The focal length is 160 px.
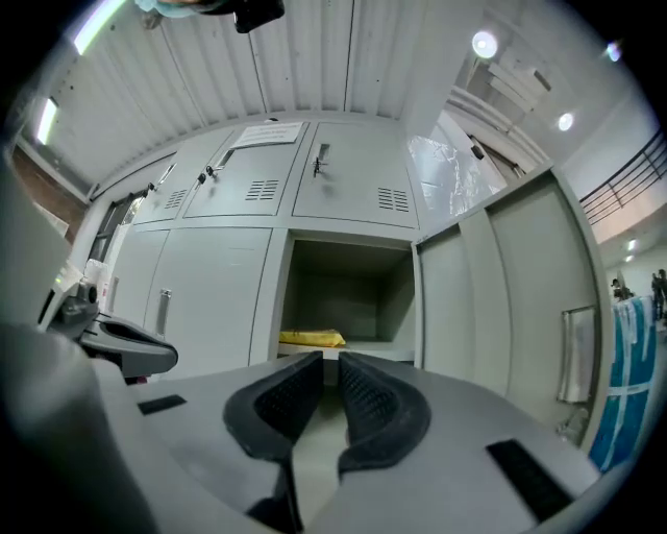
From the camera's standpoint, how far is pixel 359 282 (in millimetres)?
659

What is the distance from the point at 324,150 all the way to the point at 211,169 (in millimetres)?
304

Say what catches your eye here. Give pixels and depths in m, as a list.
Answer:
- flat yellow packet (310, 339): 0.281 m

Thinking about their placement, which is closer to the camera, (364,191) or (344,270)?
(364,191)

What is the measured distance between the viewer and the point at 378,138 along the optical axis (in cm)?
38.7

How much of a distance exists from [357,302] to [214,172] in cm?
66.5

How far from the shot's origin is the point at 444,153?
0.40 m

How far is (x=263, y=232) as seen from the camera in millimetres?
275

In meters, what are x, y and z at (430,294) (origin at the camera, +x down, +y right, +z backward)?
(0.043, 0.167, -0.242)

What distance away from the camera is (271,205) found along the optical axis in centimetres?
29.3

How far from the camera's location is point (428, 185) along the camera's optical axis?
0.34 m

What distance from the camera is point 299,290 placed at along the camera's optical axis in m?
0.60

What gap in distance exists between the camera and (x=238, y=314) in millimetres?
230

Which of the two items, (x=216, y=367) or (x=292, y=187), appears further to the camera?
(x=292, y=187)

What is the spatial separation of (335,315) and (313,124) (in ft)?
2.28

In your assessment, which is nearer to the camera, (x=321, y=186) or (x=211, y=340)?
(x=211, y=340)

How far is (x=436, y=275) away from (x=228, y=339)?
360mm

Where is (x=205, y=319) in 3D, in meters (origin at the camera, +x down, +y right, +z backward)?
(0.088, -0.222, -0.223)
